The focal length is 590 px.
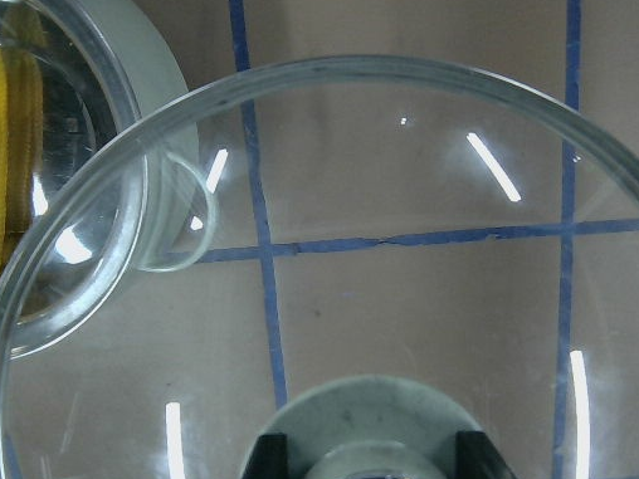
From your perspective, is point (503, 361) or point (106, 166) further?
point (503, 361)

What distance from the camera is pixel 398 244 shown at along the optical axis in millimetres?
454

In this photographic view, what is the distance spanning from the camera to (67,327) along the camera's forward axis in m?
0.335

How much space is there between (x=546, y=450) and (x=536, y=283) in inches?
6.04

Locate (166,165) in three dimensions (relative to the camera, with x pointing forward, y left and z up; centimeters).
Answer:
(32.3, 8.4, 4.1)

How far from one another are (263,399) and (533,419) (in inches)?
9.03

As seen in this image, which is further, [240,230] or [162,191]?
[240,230]

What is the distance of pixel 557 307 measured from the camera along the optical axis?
1.526 feet

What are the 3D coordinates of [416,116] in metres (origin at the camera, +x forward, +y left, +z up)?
(0.430, -0.071, 0.090)

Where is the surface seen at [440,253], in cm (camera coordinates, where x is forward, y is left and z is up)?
(45.5, -9.5, -1.1)

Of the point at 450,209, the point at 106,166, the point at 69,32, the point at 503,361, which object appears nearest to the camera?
the point at 106,166

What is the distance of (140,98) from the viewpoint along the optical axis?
1.005 ft

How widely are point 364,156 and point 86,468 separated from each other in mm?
359

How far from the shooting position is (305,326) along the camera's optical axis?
0.472m

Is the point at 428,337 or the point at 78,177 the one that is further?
the point at 428,337

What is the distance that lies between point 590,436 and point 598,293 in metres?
0.130

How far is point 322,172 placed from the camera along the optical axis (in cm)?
44.1

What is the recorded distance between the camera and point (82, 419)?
49.5 cm

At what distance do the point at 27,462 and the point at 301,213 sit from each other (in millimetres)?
327

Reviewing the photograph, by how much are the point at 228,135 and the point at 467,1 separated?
0.635 feet

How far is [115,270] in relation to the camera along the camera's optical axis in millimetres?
327

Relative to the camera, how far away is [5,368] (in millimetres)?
186

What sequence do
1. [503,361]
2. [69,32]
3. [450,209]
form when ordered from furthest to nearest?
[503,361]
[450,209]
[69,32]
